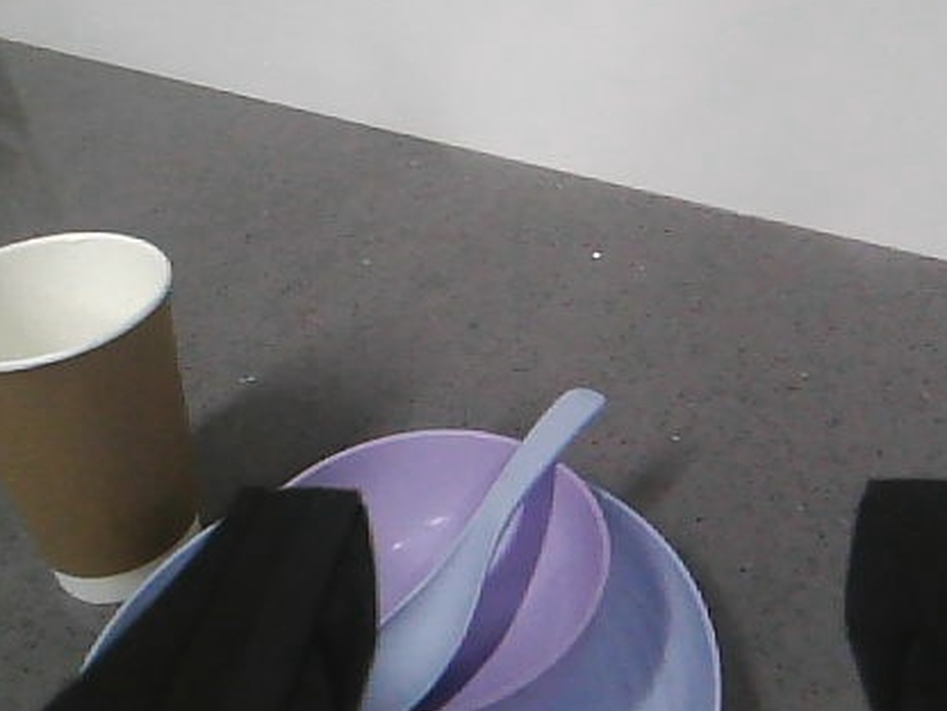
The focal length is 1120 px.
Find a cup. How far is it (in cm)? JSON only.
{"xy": [62, 404], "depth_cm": 39.9}
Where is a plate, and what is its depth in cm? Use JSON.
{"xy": [668, 677], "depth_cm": 41.3}
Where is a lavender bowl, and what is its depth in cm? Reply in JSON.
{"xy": [556, 538], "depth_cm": 44.5}
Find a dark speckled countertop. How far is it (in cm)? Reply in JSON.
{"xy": [904, 368], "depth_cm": 58.5}
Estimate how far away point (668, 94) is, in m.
0.709
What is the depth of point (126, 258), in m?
0.453
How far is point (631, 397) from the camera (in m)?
0.567
